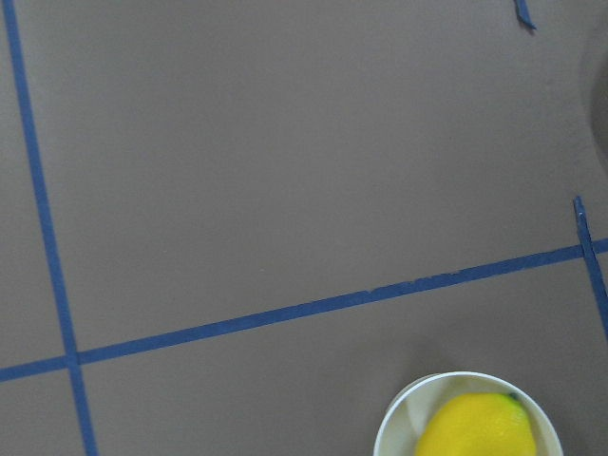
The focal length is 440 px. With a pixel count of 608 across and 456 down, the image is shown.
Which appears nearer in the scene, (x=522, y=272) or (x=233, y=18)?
(x=522, y=272)

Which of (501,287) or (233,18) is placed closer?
(501,287)

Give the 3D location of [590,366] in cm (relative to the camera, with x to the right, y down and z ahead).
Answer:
(21.1, 10.0, 32.3)

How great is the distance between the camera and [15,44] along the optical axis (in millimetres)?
362

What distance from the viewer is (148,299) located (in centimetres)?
34.2

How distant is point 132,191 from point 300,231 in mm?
137

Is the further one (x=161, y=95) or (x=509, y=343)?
(x=161, y=95)

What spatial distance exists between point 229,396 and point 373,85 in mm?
265

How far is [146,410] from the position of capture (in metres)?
0.336

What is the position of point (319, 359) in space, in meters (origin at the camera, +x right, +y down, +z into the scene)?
(0.012, 0.098, 0.333)

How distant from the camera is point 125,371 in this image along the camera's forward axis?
0.339 m

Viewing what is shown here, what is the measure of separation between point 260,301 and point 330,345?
62 millimetres

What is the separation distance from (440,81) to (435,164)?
0.217 feet

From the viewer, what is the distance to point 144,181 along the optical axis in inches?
13.72

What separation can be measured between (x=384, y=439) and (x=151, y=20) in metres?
0.369

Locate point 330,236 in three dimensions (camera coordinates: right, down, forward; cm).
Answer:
(2.0, 0.5, 33.9)

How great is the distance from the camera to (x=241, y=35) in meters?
0.353

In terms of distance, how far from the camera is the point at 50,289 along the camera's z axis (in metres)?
0.346

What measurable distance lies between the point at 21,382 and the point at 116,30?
0.949 ft

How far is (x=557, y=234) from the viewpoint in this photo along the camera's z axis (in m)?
0.331

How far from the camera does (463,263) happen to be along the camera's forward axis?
33.3 cm
